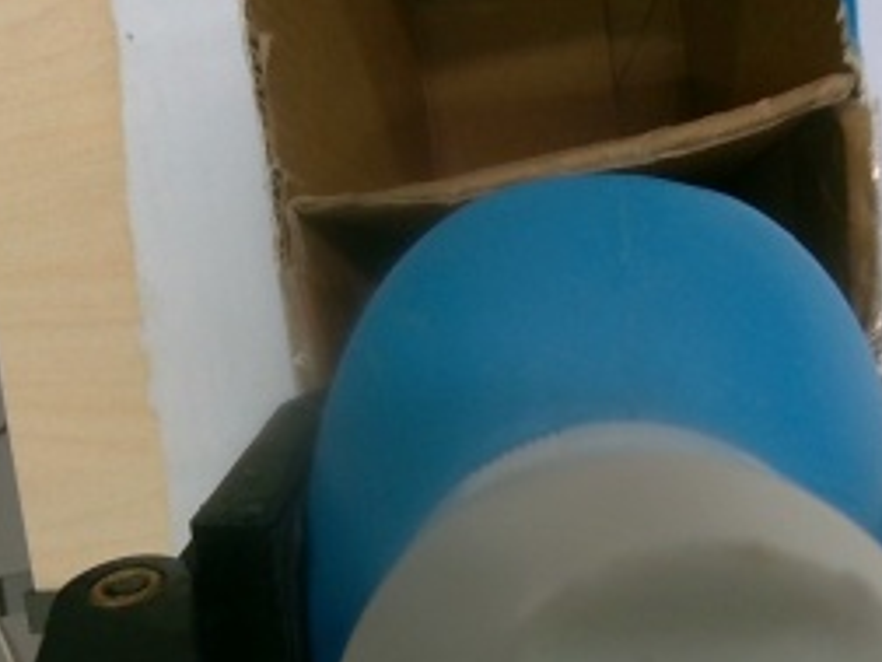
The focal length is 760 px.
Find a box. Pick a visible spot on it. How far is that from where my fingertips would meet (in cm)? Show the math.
Where the fingertips would meet: at (555, 440), depth: about 11.4 cm
Box: at (460, 82), depth: about 28.0 cm
Ahead = object depth - fingertip depth = 28.0 - 11.4 = 16.6 cm
Right of the fingertips: about -2.1 cm
Down from the fingertips: about -12.1 cm
Total distance = sqrt(ahead^2 + right^2 + down^2) = sqrt(16.6^2 + (-2.1)^2 + (-12.1)^2) = 20.6 cm
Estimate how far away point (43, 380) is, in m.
0.344
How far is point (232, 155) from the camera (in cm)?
30.5
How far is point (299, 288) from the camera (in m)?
0.133
